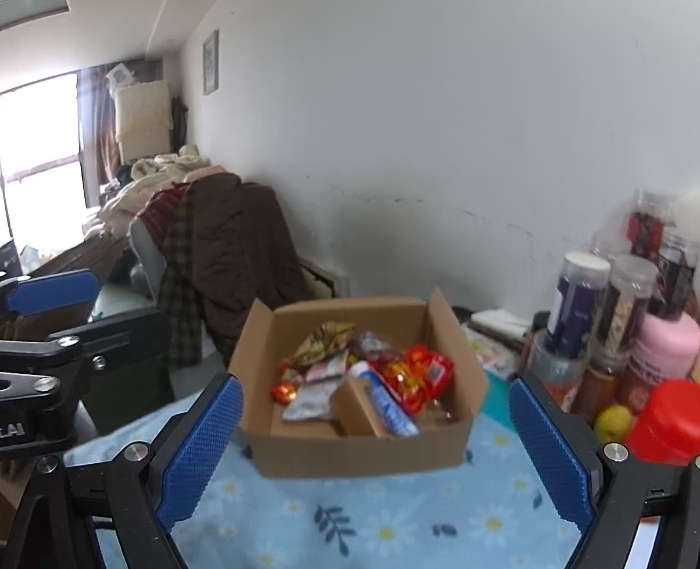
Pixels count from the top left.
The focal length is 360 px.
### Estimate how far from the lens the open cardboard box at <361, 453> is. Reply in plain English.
Looks like 330 mm.

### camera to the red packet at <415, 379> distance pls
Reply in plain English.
The red packet at <415, 379> sits about 418 mm away.

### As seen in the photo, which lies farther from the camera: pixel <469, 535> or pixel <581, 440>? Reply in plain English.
That would be pixel <469, 535>.

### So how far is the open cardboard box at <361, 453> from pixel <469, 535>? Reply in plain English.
Somewhere around 142 mm.

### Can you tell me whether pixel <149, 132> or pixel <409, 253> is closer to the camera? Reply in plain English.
Pixel <409, 253> is closer to the camera.

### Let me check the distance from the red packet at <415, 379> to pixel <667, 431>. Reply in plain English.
Looks like 292 mm.

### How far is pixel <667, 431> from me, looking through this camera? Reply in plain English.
Roughly 198 mm from the viewpoint.

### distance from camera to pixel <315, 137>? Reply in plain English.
About 1037 mm.

